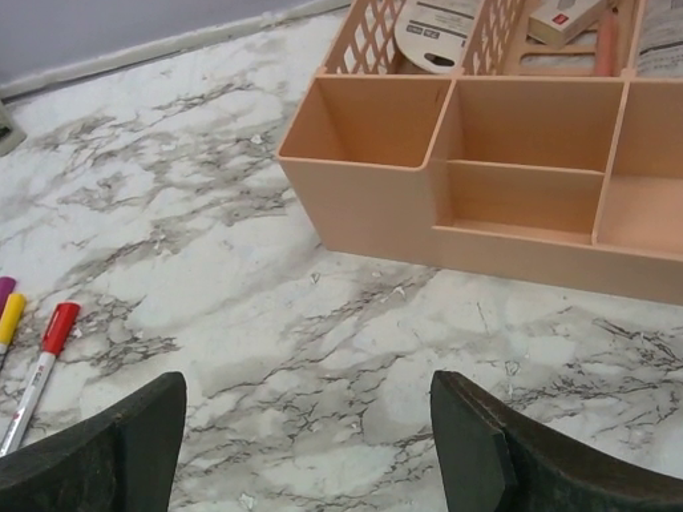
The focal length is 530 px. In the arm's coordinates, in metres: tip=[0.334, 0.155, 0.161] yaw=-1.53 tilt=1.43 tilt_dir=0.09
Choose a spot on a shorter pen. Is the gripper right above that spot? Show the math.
Shorter pen: pixel (65, 314)
Where the gripper would land: (402, 491)
Gap right in the image ≈ -0.234 m
Gap up in the image ≈ 0.140 m
Image right, in the arm's axes = (cos(yaw), sin(yaw)) = (cos(-1.53), sin(-1.53)) = (0.041, -0.999)
Image up, in the arm's axes = (-sin(yaw), cos(yaw)) = (0.999, 0.041)
Move = gap right × image right + gap up × image up = -0.234 × (0.041, -0.999) + 0.140 × (0.999, 0.041) = (0.130, 0.240) m
New position = tip + move = (0.334, 0.155) + (0.130, 0.240) = (0.464, 0.395) m
Distance to move = √(0.130² + 0.240²) = 0.273 m
Lined up (within 0.02 m)? 0.273 ≥ 0.02, so no
